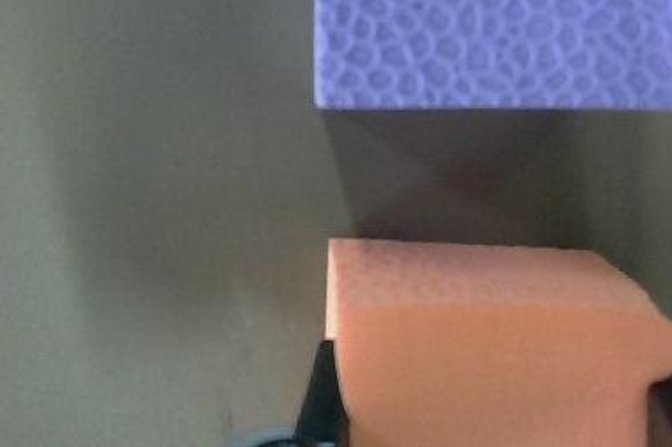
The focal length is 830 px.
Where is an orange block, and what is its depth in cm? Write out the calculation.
Position in the image: (499, 368)
Edge pixels: (350, 423), (644, 432)
Apparent span = √((644 - 350)² + (432 - 423)²) = 294 px
Physical span ≈ 4.8 cm
Distance = focal length × physical span / apparent span = 830 × 4.8 / 294 = 13.6 cm
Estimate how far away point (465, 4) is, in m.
0.12
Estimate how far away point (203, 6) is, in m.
0.17
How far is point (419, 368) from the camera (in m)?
0.13
